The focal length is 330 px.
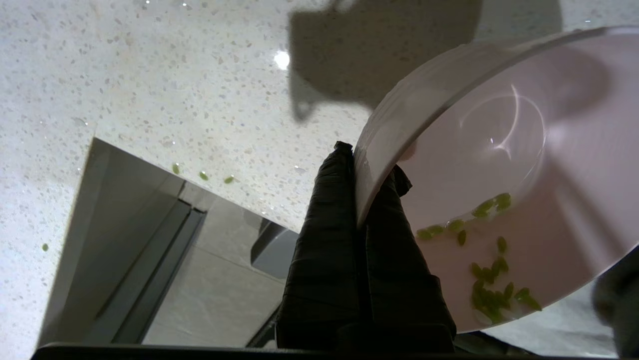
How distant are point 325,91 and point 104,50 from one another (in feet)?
0.51

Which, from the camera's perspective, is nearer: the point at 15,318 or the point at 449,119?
the point at 449,119

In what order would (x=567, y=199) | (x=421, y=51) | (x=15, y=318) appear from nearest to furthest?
(x=567, y=199), (x=421, y=51), (x=15, y=318)

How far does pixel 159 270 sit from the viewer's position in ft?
3.31

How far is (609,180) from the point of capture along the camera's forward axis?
0.435 ft

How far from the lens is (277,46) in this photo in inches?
8.66

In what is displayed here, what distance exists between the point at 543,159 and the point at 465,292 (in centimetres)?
7.3

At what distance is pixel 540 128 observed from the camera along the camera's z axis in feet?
0.48

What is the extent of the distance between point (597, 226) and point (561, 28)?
14.6 cm

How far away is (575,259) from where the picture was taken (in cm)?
14.0

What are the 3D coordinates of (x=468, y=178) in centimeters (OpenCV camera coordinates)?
(7.4, -0.2, 16.4)

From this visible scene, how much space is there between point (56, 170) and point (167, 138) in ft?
0.34

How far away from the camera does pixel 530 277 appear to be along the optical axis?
0.488 feet

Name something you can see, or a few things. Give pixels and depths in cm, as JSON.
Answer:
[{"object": "pink bowl", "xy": [499, 150], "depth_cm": 15.6}]

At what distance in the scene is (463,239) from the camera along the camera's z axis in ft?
0.55

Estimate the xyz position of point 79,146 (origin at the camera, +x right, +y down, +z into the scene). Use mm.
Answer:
(-193, -30, 257)

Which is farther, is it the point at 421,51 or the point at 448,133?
the point at 421,51

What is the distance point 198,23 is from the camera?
8.41 inches
